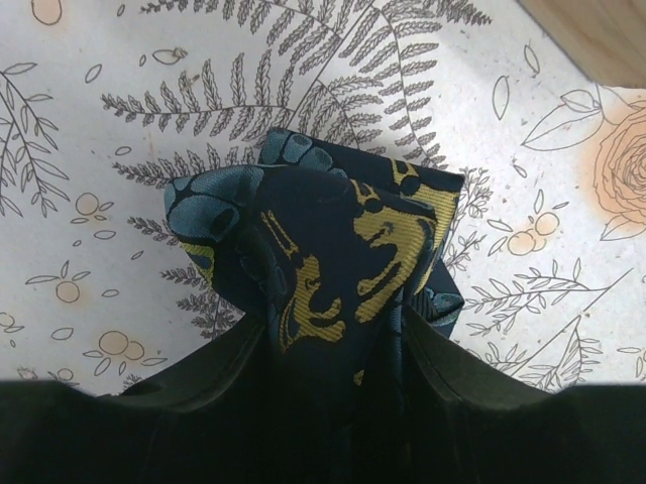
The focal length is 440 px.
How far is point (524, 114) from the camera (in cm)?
13.3
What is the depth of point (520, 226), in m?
0.146
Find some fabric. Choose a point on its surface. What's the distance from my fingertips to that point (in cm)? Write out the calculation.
Where the fingertips would meet: at (336, 301), depth ≈ 14.9 cm
Fabric: at (309, 229), depth ≈ 9.7 cm
Forward = object depth − fingertip depth = 9.7 − 14.9 = -5.2 cm
Right of the fingertips ≈ -0.5 cm
Down from the fingertips ≈ -2.3 cm
Distance = √(forward² + right² + down²) = √((-5.2)² + (-0.5)² + (-2.3)²) = 5.7 cm
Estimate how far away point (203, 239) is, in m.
0.105
